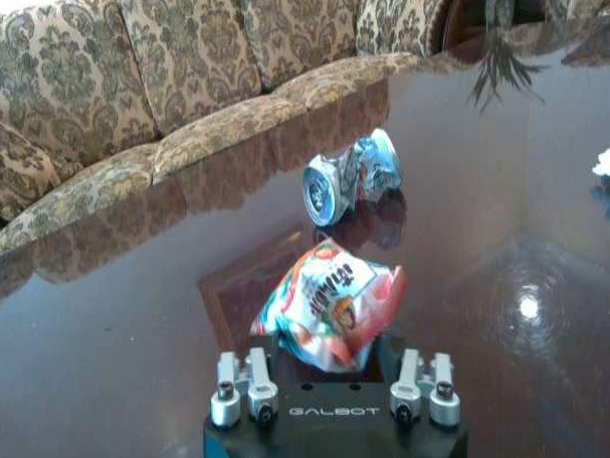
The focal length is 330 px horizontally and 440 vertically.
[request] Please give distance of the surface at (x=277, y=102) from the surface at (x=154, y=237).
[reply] 83.9 centimetres.
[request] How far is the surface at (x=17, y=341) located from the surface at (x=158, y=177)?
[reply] 70.4 centimetres.
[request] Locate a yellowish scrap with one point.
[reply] I can't answer that: there isn't a yellowish scrap in the photo.
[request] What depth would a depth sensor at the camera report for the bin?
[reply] This photo doesn't show any bin.
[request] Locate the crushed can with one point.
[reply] (x=351, y=175)
